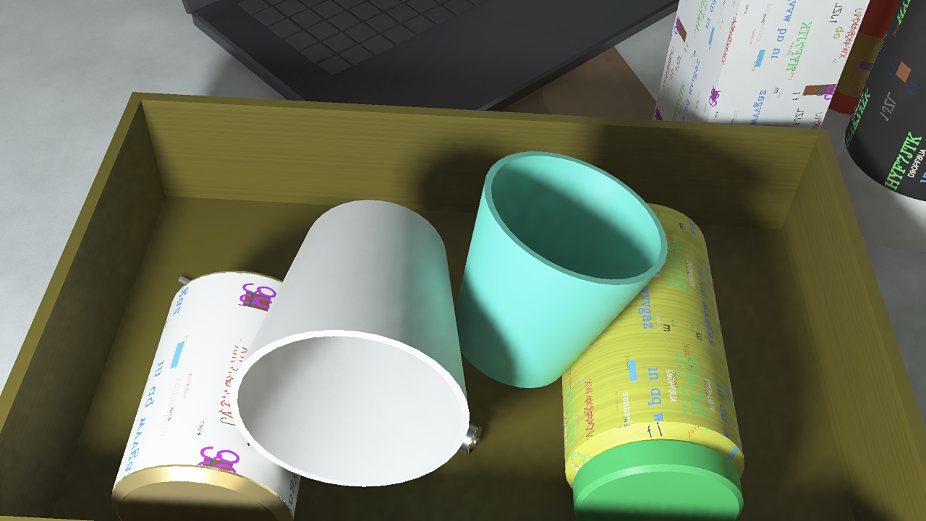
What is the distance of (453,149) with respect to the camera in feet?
1.80

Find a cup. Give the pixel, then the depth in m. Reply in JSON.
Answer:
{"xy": [357, 382], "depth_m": 0.436}

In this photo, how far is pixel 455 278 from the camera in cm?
54.9

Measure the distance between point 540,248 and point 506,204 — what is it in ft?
0.11

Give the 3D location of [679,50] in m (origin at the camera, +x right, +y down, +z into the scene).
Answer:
(0.128, -0.124, 0.579)

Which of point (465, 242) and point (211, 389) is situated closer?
point (211, 389)

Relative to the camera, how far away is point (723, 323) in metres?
0.54

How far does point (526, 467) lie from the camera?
46.9 centimetres

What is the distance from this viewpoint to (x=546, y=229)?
0.45 m

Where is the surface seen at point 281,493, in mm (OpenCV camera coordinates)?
(-73, 94, 398)

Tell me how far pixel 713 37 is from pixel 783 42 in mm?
36

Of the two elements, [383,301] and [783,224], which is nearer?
[383,301]

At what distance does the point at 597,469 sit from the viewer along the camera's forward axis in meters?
0.40

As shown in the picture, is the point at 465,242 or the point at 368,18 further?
the point at 368,18

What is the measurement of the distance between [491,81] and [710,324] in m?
0.28

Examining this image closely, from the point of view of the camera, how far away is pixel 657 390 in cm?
40.9

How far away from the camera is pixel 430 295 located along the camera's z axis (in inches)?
15.21

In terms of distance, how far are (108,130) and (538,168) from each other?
1.090ft
